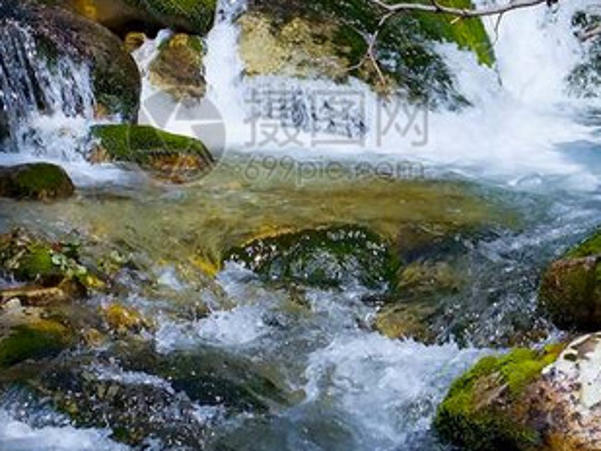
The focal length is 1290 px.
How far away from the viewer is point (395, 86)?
38.2ft

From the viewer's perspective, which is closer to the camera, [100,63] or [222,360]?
[222,360]

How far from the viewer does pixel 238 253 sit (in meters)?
8.31

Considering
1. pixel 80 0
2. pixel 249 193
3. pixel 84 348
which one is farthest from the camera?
pixel 80 0

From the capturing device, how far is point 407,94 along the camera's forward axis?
38.1 ft

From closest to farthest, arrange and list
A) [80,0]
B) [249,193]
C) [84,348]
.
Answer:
[84,348] < [249,193] < [80,0]

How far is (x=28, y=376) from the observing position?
256 inches

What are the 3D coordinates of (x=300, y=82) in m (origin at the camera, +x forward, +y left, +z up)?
(11.50, 0.00, 1.28)

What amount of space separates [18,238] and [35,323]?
1.05 metres

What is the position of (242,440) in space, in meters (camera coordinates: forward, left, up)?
(6.25, 0.28, -1.02)

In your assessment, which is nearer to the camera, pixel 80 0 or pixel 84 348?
pixel 84 348

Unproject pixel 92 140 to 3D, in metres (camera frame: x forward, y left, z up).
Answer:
(10.09, 1.63, 0.66)

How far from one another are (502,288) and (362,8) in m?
4.85

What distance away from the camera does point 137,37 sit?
1164 centimetres

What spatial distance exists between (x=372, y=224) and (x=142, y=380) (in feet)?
9.15

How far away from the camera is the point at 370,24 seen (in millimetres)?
11858

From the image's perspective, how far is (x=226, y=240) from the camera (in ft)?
28.3

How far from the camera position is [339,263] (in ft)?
26.7

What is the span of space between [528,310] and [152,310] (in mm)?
2181

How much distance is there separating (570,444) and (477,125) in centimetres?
594

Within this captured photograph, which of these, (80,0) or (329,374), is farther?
(80,0)

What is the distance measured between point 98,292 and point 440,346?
79.5 inches

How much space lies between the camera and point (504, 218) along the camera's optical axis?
30.0 ft
